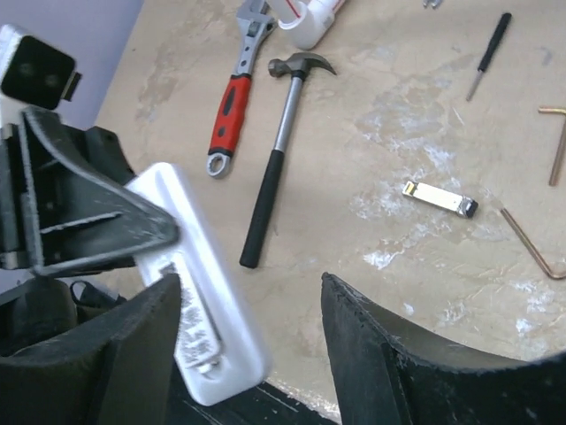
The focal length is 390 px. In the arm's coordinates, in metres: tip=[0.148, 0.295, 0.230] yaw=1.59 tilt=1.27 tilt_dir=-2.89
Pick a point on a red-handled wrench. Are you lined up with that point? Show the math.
Red-handled wrench: pixel (255, 21)
Where the gripper would land if it went straight down: (404, 330)
Offset right in the image ~ -0.122 m
Offset up in the image ~ 0.381 m
Image right, in the arm's axes = (cos(yaw), sin(yaw)) = (cos(1.59), sin(1.59)) = (-0.019, 1.000)
Image up, in the arm's axes = (-sin(yaw), cos(yaw)) = (-1.000, -0.019)
Move = offset right * image right + offset up * image up = -0.122 * (-0.019, 1.000) + 0.381 * (-1.000, -0.019) = (-0.379, -0.129) m
New position = tip + move = (0.148, 0.295) + (-0.379, -0.129) = (-0.231, 0.166) m
Length of the move = sqrt((-0.379)**2 + (-0.129)**2) = 0.400 m
Lined up (within 0.02 m)? 0.400 >= 0.02, so no
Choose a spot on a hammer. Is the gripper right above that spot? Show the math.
Hammer: pixel (296, 65)
Where the gripper would land if it went straight down: (404, 330)
Offset right in the image ~ -0.068 m
Offset up in the image ~ 0.281 m
Image right, in the arm's axes = (cos(yaw), sin(yaw)) = (cos(1.59), sin(1.59)) = (-0.019, 1.000)
Image up, in the arm's axes = (-sin(yaw), cos(yaw)) = (-1.000, -0.019)
Move = offset right * image right + offset up * image up = -0.068 * (-0.019, 1.000) + 0.281 * (-1.000, -0.019) = (-0.280, -0.073) m
New position = tip + move = (0.148, 0.295) + (-0.280, -0.073) = (-0.132, 0.222) m
Length of the move = sqrt((-0.280)**2 + (-0.073)**2) = 0.289 m
Lined up (within 0.02 m)? 0.289 >= 0.02, so no
